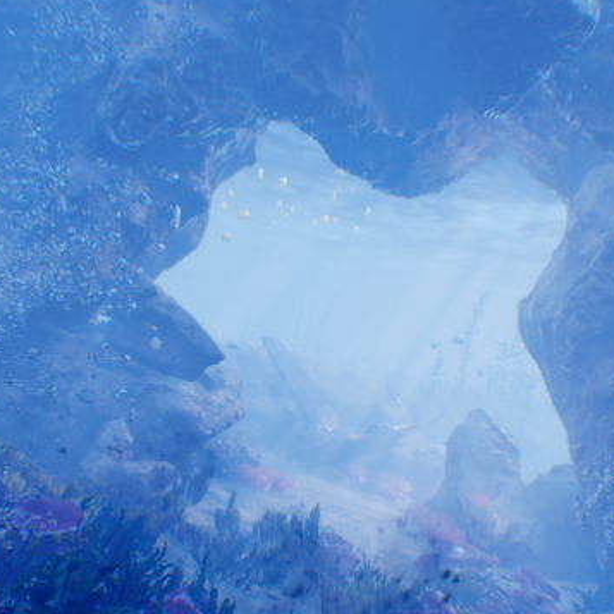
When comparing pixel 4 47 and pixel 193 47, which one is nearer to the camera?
pixel 193 47

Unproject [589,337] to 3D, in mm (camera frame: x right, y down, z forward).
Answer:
(6711, 801, 13107)

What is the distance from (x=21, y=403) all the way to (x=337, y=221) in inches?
1277

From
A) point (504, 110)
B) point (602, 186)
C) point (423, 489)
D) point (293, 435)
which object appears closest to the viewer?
point (504, 110)

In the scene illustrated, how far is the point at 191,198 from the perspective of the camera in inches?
573

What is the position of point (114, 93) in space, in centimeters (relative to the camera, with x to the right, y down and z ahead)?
(-391, -424, 1169)

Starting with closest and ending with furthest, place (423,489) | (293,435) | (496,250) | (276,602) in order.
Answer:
(276,602), (423,489), (293,435), (496,250)

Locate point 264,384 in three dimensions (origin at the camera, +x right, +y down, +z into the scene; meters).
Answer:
(-2.19, 4.04, 27.62)

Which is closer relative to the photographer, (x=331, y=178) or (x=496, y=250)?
(x=331, y=178)

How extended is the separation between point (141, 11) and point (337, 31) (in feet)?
13.4

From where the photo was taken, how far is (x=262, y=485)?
16.0 m

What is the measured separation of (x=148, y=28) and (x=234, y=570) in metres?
10.8

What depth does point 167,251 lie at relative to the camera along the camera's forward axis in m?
17.3

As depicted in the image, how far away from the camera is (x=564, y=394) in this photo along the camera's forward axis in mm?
14375

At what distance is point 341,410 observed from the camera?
26.6m

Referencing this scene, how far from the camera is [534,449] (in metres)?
33.8

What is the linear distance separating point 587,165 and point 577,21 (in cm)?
520

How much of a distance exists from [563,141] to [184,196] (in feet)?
30.9

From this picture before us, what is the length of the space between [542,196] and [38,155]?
2094 cm

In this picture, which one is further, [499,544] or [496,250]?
[496,250]

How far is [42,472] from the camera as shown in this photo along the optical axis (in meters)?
10.7

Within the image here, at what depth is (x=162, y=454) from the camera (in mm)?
13073

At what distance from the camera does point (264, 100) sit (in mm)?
13400
